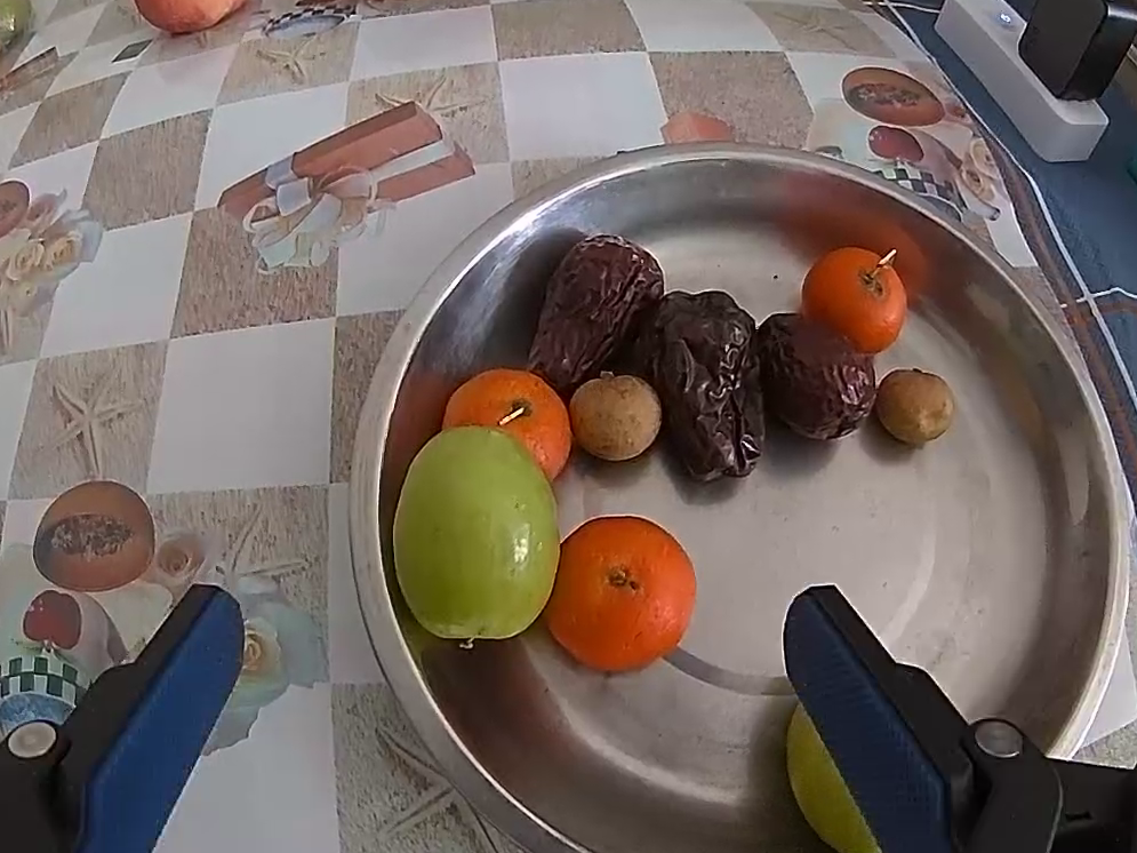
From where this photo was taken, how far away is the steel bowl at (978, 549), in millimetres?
I'd say 181 millimetres.

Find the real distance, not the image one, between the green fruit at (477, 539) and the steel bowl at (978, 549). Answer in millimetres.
Estimated: 159 millimetres.

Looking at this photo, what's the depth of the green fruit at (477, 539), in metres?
I'd say 0.15 metres.

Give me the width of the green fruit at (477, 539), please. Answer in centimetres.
Somewhere near 4 centimetres.

